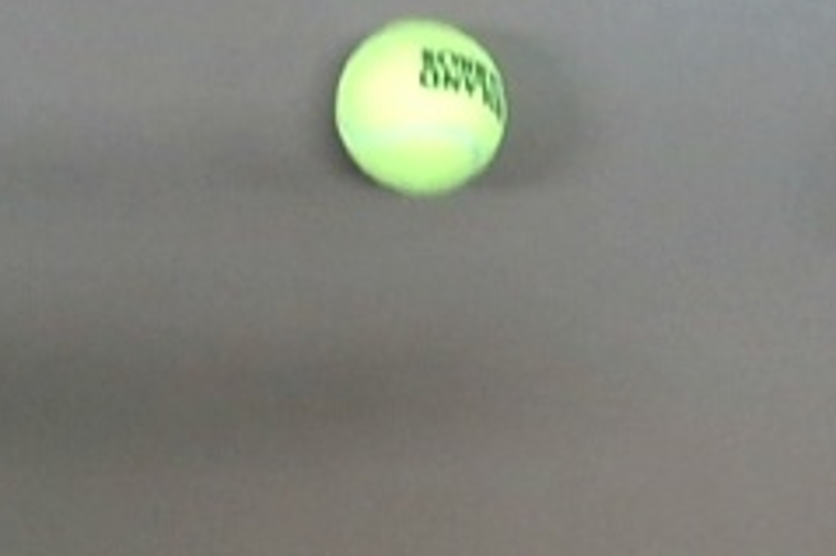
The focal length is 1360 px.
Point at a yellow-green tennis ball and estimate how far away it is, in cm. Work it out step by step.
Location: (418, 92)
Endpoints: (421, 19), (421, 194)
Size in the image = 194 - 19 = 175 px
Actual size ≈ 6.7 cm
Distance = focal length × actual size / size in the image = 1360 × 6.7 / 175 = 52.1 cm
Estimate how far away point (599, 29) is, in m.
0.567
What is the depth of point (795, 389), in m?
0.595
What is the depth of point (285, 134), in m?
0.571
